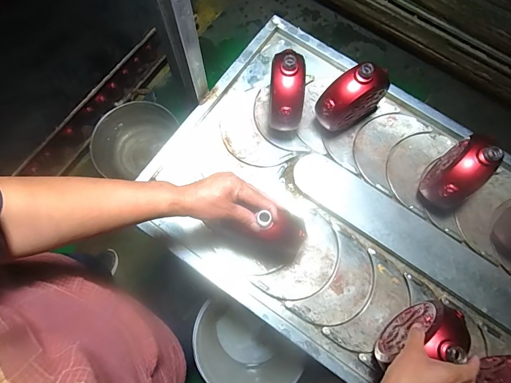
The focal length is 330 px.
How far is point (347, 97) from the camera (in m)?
0.579
